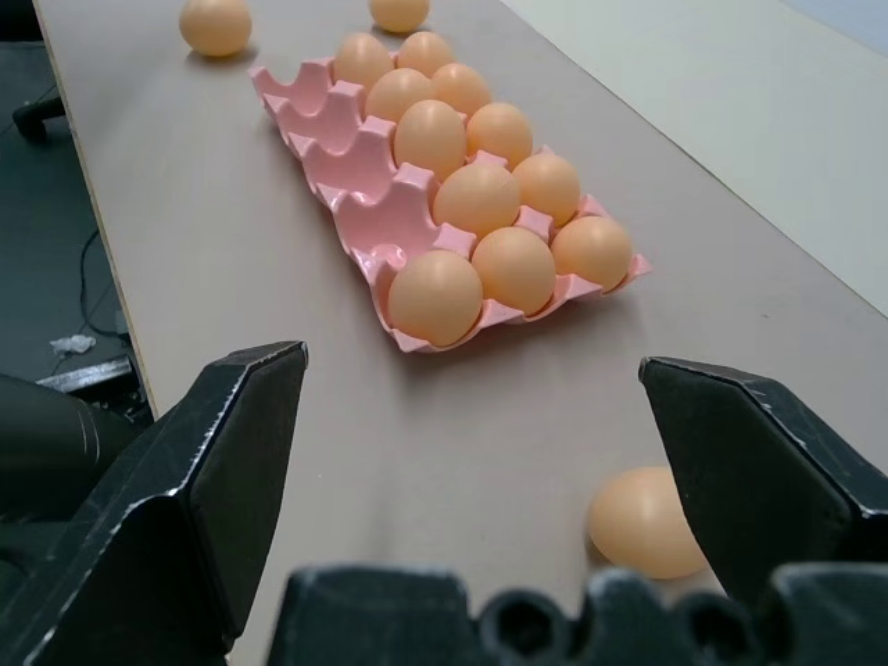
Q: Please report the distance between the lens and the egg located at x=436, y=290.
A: about 22cm
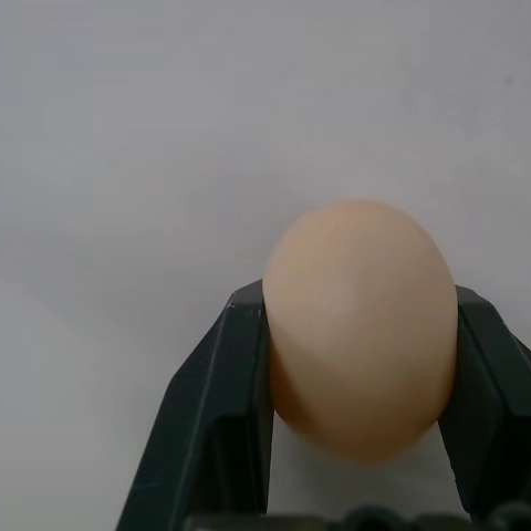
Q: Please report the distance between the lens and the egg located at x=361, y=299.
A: about 7cm
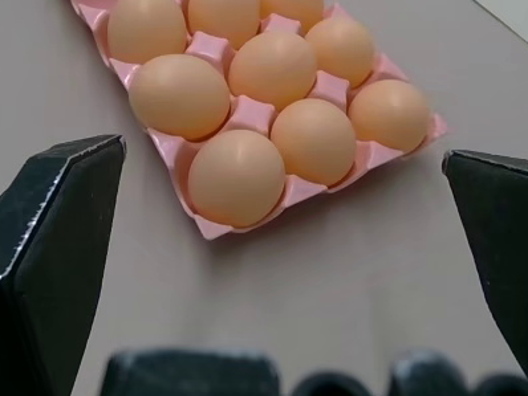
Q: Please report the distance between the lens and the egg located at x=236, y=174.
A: about 21cm
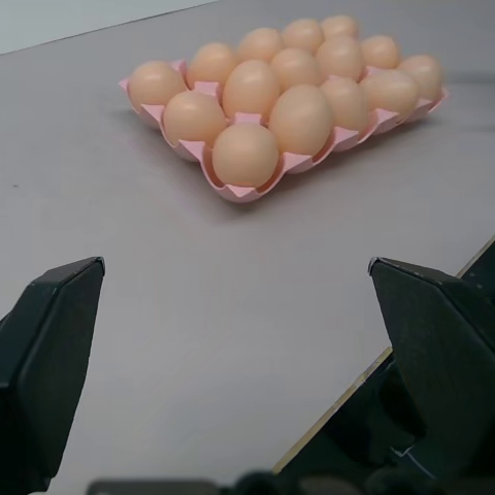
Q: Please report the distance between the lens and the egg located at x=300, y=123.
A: about 24cm
